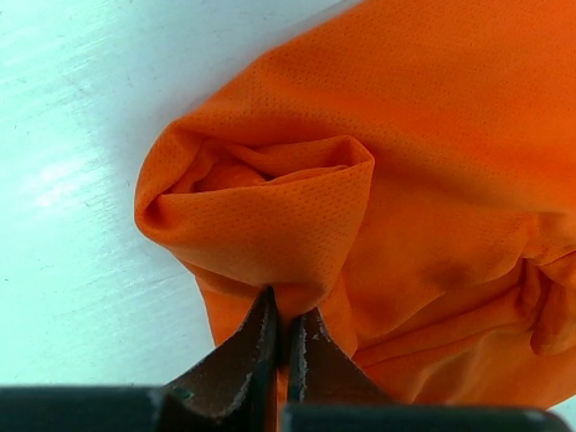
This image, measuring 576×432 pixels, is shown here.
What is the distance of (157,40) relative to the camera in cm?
12.7

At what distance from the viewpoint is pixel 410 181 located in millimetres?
158

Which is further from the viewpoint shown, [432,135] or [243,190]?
[432,135]

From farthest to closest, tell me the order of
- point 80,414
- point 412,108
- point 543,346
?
point 543,346 → point 412,108 → point 80,414

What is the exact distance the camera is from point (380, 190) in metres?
0.159

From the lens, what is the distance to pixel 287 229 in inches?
5.06

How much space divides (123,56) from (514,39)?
0.110m

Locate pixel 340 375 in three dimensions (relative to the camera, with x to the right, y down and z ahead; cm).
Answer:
(0.9, 2.8, 8.4)

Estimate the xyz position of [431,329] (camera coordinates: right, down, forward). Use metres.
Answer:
(0.059, 0.047, 0.195)

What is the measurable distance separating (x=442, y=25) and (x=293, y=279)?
82mm

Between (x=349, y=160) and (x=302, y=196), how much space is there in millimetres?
24

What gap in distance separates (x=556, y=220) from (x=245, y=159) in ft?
0.386

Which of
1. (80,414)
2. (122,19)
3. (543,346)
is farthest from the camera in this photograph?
(543,346)

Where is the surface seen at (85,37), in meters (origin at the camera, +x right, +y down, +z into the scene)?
(-0.049, -0.043, 0.123)

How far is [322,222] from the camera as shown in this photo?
0.427 ft

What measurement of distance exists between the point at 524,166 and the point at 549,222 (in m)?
0.029

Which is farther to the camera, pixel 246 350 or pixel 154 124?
pixel 154 124

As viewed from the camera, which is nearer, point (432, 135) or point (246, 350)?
point (246, 350)

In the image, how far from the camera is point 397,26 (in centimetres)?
13.5

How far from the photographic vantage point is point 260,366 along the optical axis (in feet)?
0.289

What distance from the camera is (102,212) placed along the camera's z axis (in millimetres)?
145

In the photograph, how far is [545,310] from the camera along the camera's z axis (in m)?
0.200

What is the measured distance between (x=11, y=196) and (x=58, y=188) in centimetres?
1.2
